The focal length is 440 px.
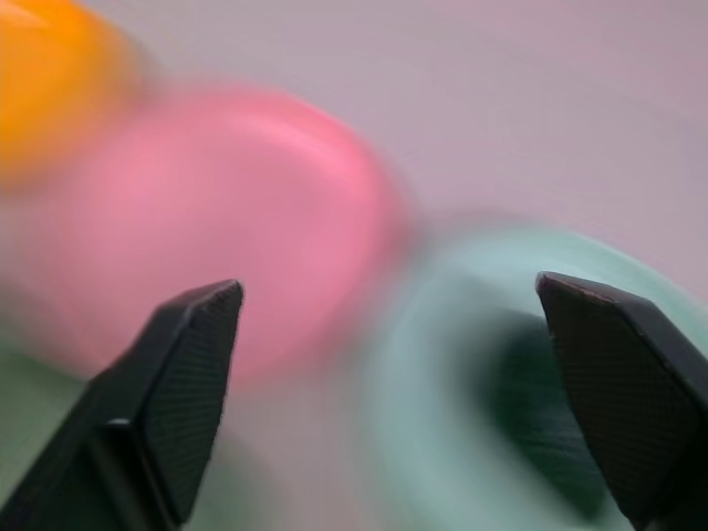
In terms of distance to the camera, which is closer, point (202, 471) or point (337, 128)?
point (202, 471)

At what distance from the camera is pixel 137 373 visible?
0.205 ft

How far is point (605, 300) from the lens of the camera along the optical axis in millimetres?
77

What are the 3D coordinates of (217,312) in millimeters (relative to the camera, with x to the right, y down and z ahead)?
(-26, 9, 86)

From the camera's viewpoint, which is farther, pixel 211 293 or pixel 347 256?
pixel 347 256

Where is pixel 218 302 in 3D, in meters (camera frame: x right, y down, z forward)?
(-0.026, 0.007, 0.087)

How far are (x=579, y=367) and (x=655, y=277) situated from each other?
19.4 cm

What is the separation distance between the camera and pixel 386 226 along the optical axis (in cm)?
24.7

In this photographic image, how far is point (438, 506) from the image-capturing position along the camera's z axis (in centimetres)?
18.1

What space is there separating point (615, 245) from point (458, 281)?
0.349 feet

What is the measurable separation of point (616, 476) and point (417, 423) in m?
0.127

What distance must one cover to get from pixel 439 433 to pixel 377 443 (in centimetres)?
2.8

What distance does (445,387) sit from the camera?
20.3 centimetres

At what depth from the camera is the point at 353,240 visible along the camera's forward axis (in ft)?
0.796

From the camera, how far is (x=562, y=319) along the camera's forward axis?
9.2cm

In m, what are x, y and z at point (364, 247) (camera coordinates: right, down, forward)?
(0.009, -0.010, 0.240)

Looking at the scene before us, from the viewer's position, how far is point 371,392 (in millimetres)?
204

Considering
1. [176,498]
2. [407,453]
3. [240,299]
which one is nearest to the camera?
[176,498]

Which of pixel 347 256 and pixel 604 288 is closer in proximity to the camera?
pixel 604 288

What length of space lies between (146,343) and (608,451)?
0.265 ft

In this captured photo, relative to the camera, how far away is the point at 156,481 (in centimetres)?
6.2

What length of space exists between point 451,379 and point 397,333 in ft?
0.109

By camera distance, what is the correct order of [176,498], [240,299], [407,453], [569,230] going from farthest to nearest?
[569,230] → [407,453] → [240,299] → [176,498]
